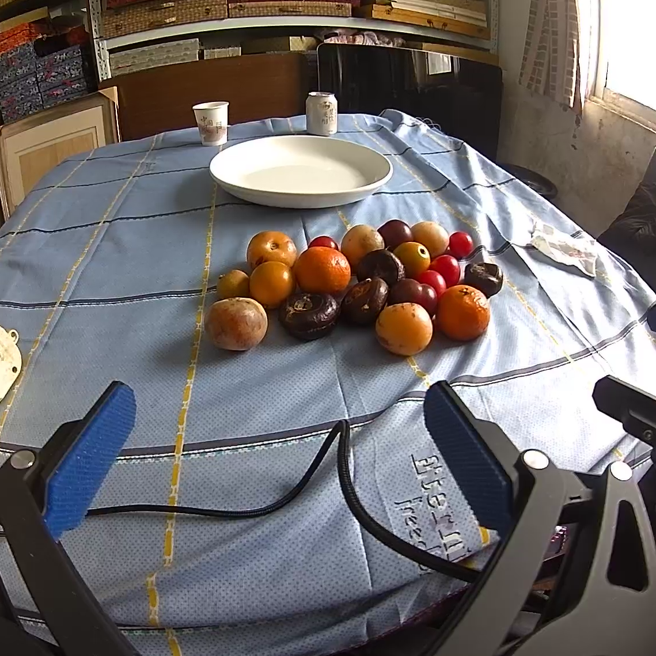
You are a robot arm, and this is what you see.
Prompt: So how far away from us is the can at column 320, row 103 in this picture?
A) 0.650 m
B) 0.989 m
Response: A

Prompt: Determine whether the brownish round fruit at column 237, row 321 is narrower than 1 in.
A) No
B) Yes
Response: A

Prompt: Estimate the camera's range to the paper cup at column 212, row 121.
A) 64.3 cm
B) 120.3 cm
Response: A

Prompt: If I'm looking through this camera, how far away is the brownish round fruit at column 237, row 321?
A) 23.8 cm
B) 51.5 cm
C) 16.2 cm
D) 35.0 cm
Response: A

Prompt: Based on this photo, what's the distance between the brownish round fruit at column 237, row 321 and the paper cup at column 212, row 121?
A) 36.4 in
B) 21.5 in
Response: B

